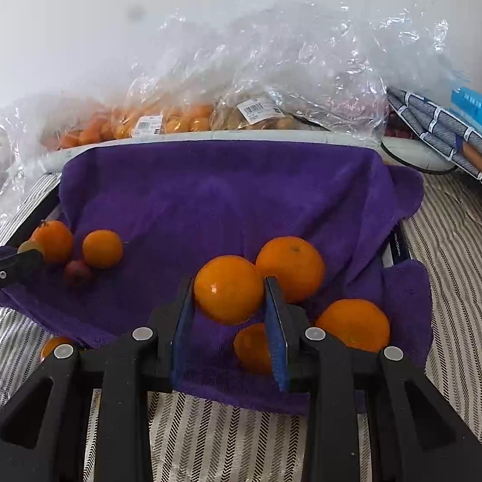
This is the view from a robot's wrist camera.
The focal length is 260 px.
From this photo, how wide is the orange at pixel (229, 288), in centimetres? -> 3.0 cm
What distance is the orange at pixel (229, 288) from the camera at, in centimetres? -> 10.3 cm
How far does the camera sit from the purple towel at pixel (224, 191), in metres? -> 0.239 m
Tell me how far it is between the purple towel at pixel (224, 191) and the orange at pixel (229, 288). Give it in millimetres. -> 146 mm
